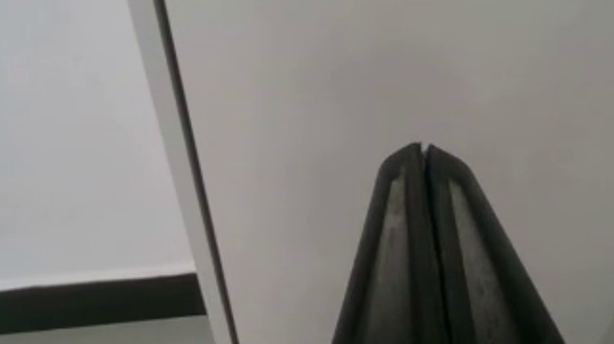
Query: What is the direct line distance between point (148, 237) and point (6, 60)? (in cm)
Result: 24 cm.
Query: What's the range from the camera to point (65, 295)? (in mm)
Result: 742 mm.
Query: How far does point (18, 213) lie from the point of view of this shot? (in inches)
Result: 26 in.
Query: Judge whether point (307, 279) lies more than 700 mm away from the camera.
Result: No.
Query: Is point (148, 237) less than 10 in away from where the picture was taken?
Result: No.
